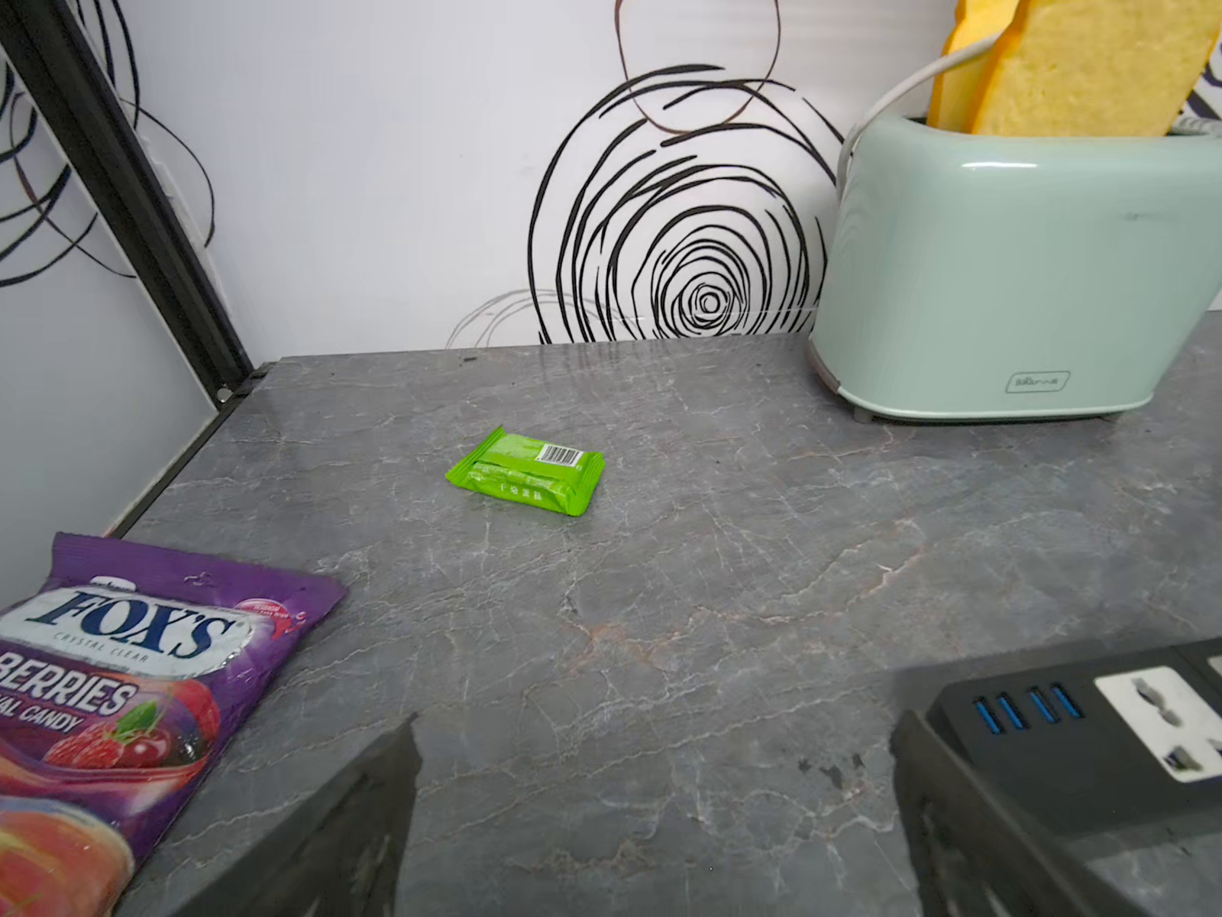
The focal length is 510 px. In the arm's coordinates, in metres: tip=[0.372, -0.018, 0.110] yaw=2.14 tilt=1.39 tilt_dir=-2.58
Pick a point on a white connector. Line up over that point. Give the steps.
White connector: pixel (1170, 717)
Going straight down, the gripper lands: below the image
Gap right in the image ≈ 0.184 m
Gap up in the image ≈ 0.047 m
Image right, in the arm's axes = (cos(yaw), sin(yaw)) = (cos(2.14), sin(2.14)) = (-0.539, 0.842)
Image up, in the arm's axes = (-sin(yaw), cos(yaw)) = (-0.842, -0.539)
Move = gap right × image right + gap up × image up = 0.184 × (-0.539, 0.842) + 0.047 × (-0.842, -0.539) = (-0.139, 0.130) m
Target = tip + move = (0.372, -0.018) + (-0.139, 0.130) = (0.233, 0.112) m
Distance to move = √((-0.139)² + 0.130²) = 0.190 m
Lined up to begin with (within 0.02 m)? 0.190 ≥ 0.02, so no
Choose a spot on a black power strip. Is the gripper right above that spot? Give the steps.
Black power strip: pixel (1032, 727)
Going straight down, the gripper lands: below the image
Gap right in the image ≈ 0.133 m
Gap up in the image ≈ 0.043 m
Image right, in the arm's axes = (cos(yaw), sin(yaw)) = (cos(2.14), sin(2.14)) = (-0.539, 0.842)
Image up, in the arm's axes = (-sin(yaw), cos(yaw)) = (-0.842, -0.539)
Move = gap right × image right + gap up × image up = 0.133 × (-0.539, 0.842) + 0.043 × (-0.842, -0.539) = (-0.108, 0.089) m
Target = tip + move = (0.372, -0.018) + (-0.108, 0.089) = (0.264, 0.071) m
Distance to move = √((-0.108)² + 0.089²) = 0.140 m
Lined up (within 0.02 m)? 0.140 ≥ 0.02, so no
